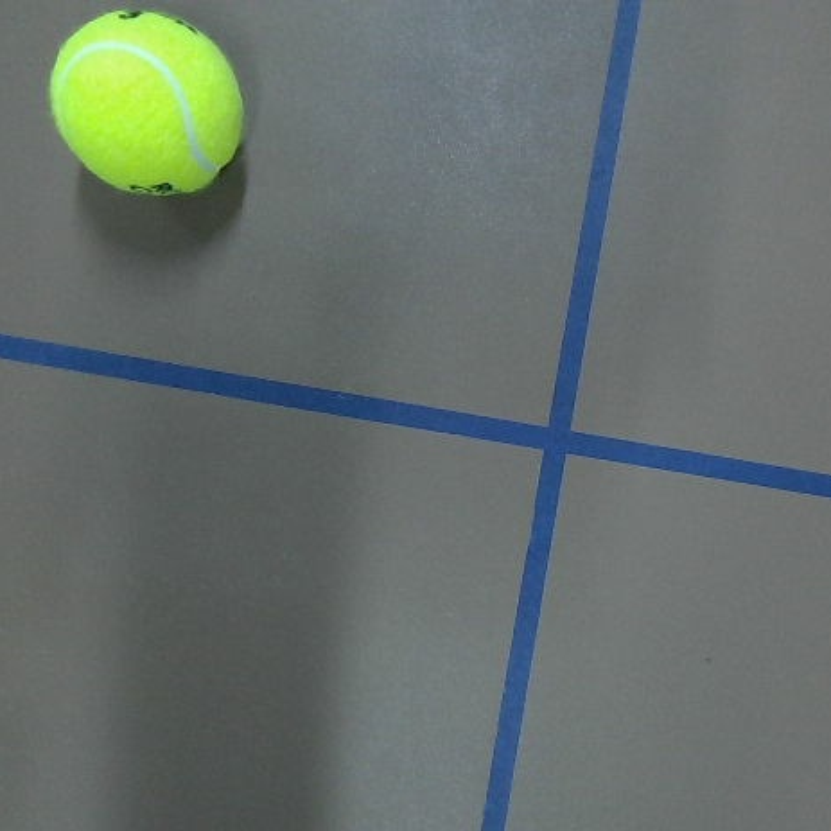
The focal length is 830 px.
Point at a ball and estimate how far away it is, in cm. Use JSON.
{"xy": [146, 104], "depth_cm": 29.6}
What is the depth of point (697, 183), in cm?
37.1
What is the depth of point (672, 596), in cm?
36.6
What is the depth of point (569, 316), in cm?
36.6
